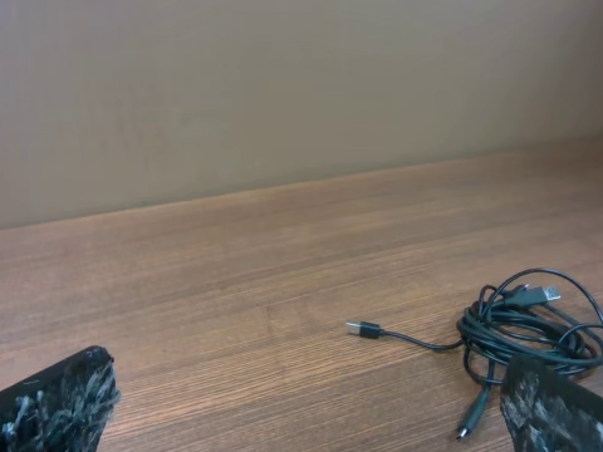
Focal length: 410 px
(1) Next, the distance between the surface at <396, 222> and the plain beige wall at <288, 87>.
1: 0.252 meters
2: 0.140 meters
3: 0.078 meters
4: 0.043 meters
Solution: 1
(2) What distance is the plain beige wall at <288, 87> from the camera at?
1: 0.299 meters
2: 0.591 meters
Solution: 2
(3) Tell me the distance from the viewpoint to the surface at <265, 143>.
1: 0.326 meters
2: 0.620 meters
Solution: 2
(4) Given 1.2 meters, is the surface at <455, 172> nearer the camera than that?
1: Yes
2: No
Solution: 1
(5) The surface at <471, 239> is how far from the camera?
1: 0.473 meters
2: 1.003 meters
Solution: 1
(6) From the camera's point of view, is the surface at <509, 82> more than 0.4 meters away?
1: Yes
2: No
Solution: 1
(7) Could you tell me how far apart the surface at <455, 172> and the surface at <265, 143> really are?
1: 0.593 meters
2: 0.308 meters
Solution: 2
